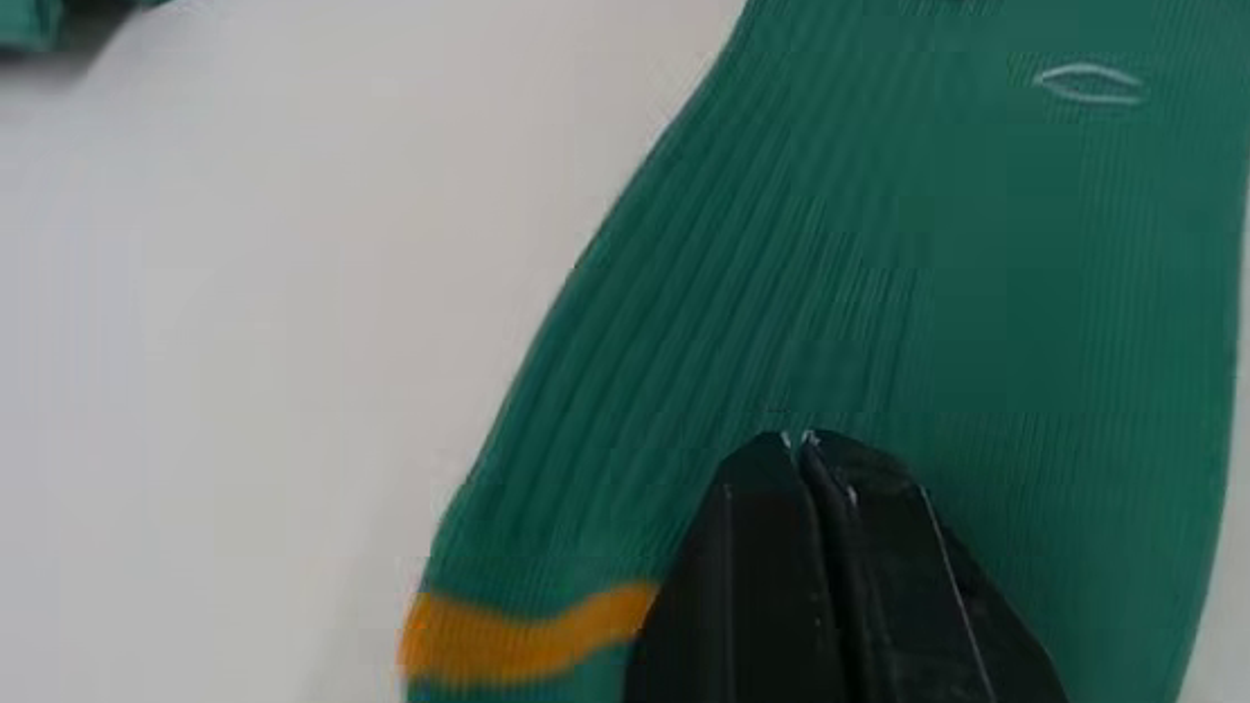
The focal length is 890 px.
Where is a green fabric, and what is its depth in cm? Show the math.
Location: (926, 242)
Opposite edges: (661, 143), (1236, 319)
Size in pixels = √((1236 − 661)² + (319 − 143)²) = 601 px
Real size ≈ 7.9 cm
Depth = focal length × real size / size in pixels = 890 × 7.9 / 601 = 11.7 cm
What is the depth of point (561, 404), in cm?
10.2
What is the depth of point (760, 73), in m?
0.132
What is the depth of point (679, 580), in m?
0.070
